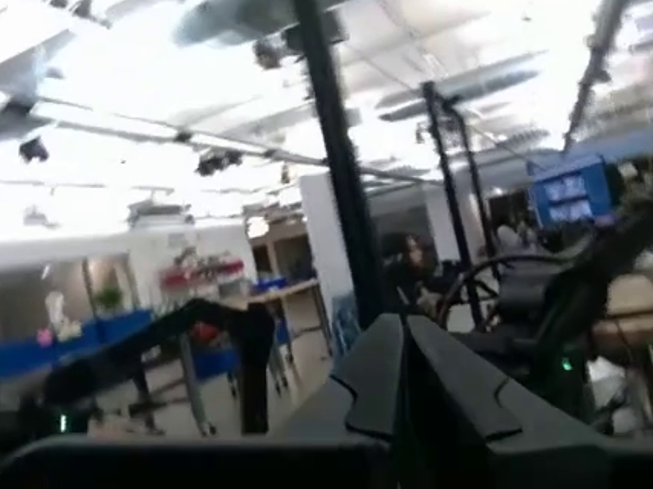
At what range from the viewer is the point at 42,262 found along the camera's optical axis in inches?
154.68

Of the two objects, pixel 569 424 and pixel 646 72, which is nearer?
pixel 569 424

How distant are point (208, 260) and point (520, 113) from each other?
3135 mm

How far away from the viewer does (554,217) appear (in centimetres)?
300.7

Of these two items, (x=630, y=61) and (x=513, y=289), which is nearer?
(x=513, y=289)

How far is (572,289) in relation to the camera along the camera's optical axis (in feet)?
1.269

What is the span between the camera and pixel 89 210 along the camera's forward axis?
4225 mm

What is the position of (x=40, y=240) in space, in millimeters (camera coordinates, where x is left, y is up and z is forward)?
(2189, 27, 3950)

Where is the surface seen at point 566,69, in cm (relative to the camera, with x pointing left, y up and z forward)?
(-204.7, 149.2, 410.7)

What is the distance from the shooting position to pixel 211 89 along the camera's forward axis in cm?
347.7

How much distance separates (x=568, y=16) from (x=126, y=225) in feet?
12.571

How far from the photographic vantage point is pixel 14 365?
3272mm

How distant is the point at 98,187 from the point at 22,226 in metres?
0.655

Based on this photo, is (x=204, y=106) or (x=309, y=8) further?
(x=204, y=106)

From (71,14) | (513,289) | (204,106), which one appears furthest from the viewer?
(204,106)

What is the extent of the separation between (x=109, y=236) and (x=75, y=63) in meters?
1.719

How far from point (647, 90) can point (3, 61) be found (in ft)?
15.398

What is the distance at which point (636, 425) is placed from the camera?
7.301 feet

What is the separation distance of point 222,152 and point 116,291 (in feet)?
4.798

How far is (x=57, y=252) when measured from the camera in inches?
157.33

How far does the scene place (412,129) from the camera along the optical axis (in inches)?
174.90

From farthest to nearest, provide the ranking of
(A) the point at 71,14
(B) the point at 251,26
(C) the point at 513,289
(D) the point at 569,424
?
(B) the point at 251,26 > (A) the point at 71,14 > (C) the point at 513,289 > (D) the point at 569,424

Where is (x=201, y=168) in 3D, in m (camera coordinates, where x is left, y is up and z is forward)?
(1.109, 0.673, 4.523)
